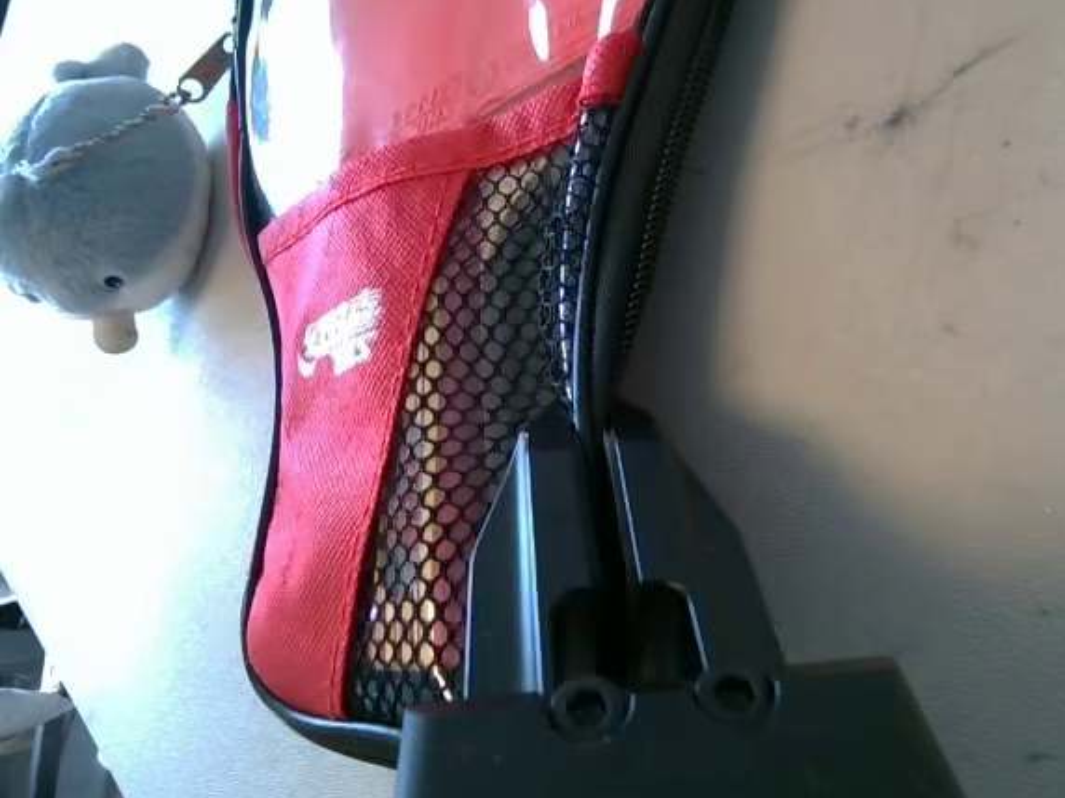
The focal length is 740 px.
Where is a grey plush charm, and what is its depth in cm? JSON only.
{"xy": [105, 196], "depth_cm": 25.2}
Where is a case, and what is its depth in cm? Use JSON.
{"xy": [419, 253], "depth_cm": 15.9}
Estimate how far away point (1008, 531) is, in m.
0.104
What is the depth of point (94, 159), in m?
0.250
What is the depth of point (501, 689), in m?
0.079
